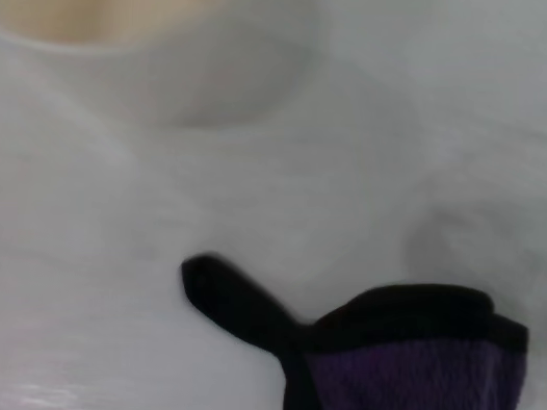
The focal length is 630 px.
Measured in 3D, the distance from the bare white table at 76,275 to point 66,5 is 9 centimeters.
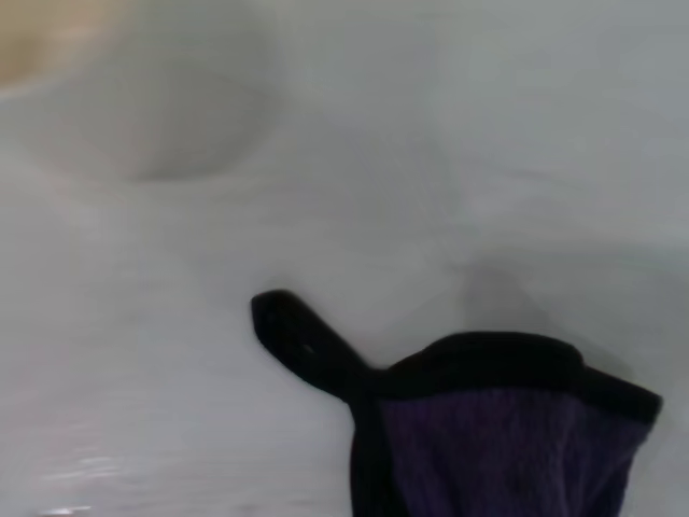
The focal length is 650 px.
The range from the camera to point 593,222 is 22 centimeters.
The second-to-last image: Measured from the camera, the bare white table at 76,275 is 22 centimeters away.
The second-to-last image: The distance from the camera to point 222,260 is 22 centimeters.
